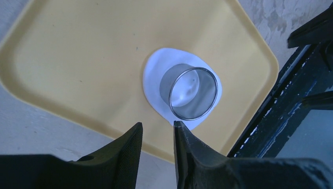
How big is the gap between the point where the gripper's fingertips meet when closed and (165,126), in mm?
82

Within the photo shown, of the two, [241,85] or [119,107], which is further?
[241,85]

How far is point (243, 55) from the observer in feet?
0.822

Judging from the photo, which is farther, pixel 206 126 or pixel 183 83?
pixel 206 126

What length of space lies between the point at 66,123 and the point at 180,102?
133 mm

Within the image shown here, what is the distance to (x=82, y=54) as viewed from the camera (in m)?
0.164

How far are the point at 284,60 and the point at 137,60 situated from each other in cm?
26.6

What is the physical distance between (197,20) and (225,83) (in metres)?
0.100

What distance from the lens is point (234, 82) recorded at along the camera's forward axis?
0.258 m

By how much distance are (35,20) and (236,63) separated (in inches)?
9.49

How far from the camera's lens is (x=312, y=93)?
13.86 inches

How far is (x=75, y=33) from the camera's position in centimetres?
15.7

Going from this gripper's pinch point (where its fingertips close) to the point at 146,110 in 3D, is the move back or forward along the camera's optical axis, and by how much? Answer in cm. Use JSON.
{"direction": "forward", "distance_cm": 6.2}

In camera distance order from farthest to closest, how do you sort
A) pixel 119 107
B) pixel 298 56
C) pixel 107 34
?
pixel 298 56 → pixel 119 107 → pixel 107 34

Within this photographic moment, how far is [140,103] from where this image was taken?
8.02 inches

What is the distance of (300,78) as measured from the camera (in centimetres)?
32.5

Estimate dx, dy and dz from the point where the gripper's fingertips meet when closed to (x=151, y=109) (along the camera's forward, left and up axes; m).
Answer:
(0.064, 0.014, 0.007)

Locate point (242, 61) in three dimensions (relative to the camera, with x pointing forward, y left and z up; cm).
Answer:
(25.3, -11.1, 5.2)

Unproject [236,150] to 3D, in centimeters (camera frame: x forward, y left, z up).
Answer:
(31.1, -12.4, -10.0)

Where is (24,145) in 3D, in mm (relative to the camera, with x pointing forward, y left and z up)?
(167, 145, -49)

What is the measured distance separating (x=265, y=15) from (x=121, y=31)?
0.215 m

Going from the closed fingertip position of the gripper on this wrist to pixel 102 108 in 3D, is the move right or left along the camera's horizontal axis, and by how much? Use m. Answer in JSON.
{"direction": "left", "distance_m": 0.066}

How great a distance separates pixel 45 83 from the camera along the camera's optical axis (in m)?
0.158

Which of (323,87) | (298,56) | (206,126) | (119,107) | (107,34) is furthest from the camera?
(323,87)

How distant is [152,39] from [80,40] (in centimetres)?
7.2

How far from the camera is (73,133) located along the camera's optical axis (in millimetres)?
183
